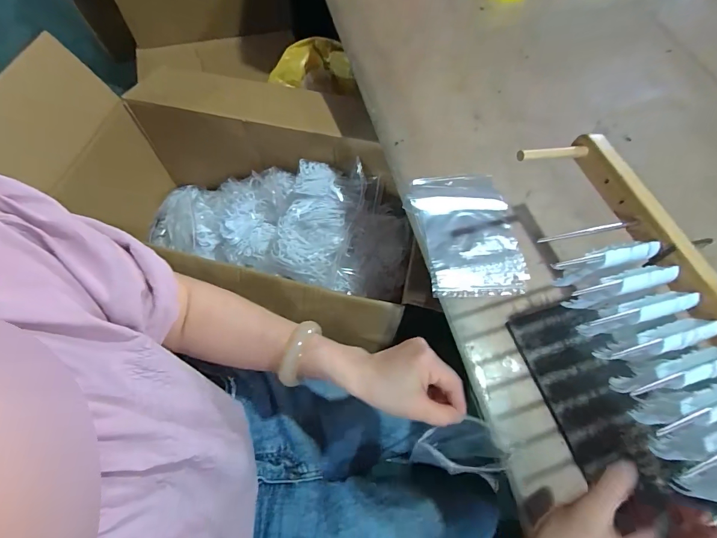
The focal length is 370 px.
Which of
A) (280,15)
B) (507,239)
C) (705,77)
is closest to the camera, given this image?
(507,239)

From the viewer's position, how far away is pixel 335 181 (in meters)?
0.75

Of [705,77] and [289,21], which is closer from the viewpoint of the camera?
[705,77]

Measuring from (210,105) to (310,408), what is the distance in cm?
61.2

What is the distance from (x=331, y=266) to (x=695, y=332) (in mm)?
505

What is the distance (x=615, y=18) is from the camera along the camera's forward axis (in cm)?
71.3

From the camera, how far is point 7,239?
20.3 cm

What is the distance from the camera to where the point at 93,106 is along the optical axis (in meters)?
0.77

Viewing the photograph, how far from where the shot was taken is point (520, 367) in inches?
16.86

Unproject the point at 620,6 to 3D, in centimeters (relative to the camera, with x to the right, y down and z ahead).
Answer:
(51.7, -51.7, 73.3)

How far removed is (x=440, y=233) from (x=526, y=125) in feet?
0.90

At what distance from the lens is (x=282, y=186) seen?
821mm

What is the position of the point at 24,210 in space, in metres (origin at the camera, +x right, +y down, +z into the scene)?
(-0.192, -0.033, 0.214)

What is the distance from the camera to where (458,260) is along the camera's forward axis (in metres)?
0.49

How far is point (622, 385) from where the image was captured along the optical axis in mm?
346

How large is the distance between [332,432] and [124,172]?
794 millimetres

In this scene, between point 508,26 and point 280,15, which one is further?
point 280,15

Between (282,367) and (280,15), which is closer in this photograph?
(282,367)

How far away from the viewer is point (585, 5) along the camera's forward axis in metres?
0.73

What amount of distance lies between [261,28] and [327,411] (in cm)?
127.9

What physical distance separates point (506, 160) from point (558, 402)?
1.130 ft

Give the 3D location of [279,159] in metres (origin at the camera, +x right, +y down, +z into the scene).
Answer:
(-0.177, -0.245, 0.832)

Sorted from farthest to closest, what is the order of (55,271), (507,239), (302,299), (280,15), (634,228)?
(280,15), (302,299), (507,239), (634,228), (55,271)
